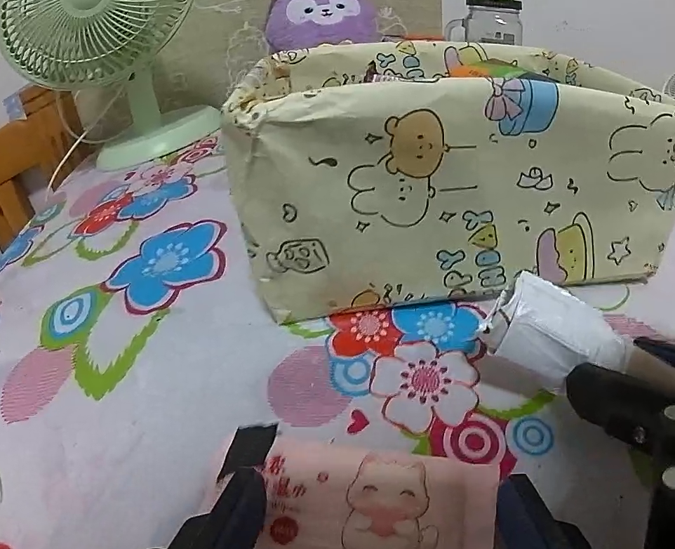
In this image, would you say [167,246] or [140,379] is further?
[167,246]

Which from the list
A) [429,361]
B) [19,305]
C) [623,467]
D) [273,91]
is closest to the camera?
[623,467]

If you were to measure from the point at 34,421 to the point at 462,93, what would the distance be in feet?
0.739

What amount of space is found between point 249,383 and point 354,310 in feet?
0.177

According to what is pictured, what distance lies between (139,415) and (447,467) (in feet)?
0.403

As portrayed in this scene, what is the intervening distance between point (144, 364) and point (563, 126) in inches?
7.82

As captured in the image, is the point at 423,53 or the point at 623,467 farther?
the point at 423,53

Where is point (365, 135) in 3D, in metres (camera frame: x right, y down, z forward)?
(0.008, -0.045, 0.133)

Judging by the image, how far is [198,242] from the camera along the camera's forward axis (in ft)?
0.861

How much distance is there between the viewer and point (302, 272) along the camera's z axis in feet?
0.544

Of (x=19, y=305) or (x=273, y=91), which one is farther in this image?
(x=19, y=305)

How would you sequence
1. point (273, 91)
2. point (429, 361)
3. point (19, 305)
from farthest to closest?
point (19, 305) → point (273, 91) → point (429, 361)

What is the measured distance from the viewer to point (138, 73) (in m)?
0.438

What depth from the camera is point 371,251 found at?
6.36 inches

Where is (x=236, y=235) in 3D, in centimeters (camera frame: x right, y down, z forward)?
(-6.2, -2.5, 26.2)

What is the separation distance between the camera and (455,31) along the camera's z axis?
0.498 metres

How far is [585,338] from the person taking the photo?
123 millimetres

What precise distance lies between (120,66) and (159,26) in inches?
2.19

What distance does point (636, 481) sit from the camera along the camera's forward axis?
10.7cm

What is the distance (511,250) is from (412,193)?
5.1 cm

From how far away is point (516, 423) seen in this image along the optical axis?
13.4cm

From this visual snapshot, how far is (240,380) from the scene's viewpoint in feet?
0.545

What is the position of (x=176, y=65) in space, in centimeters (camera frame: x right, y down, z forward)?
(-23.7, -31.6, 55.3)
